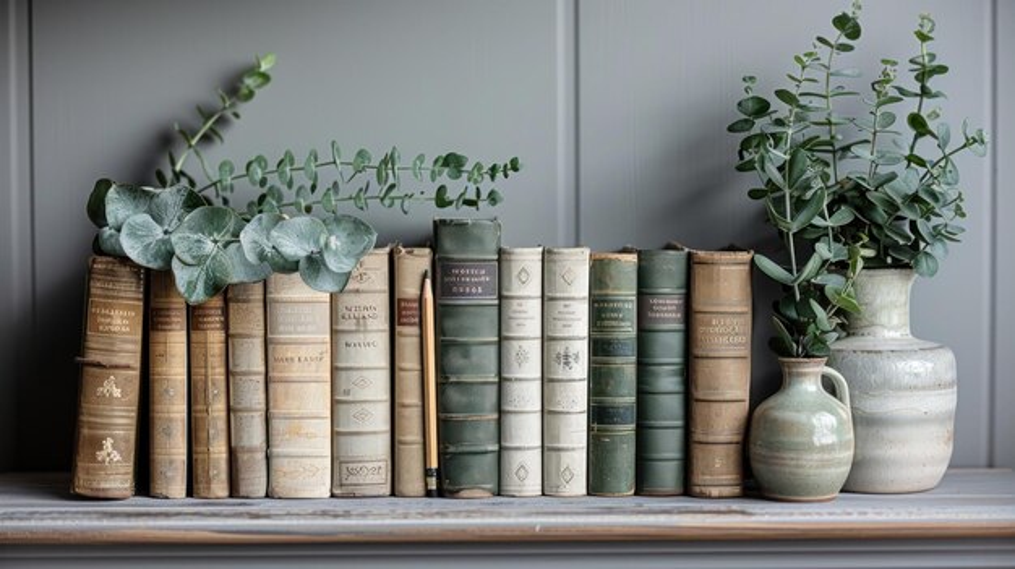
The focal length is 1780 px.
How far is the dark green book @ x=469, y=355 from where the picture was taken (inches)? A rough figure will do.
57 inches
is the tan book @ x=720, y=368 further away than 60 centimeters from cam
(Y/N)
Y
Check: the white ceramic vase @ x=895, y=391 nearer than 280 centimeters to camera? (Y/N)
Y
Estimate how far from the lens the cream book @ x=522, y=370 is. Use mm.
1447 millimeters
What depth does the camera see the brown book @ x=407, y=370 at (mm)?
1443 millimeters
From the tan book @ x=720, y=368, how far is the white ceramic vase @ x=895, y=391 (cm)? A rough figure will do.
14 centimeters
